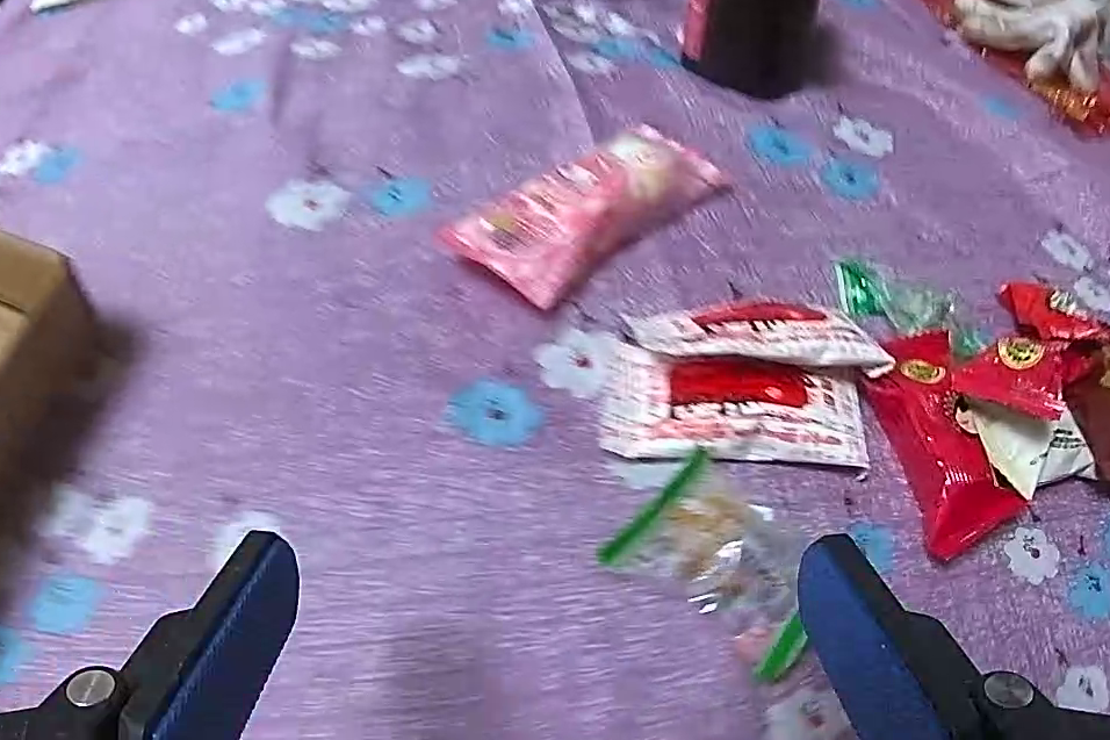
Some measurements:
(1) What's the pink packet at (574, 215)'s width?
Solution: 3.3 cm
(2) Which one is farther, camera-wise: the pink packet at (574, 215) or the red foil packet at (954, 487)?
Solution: The pink packet
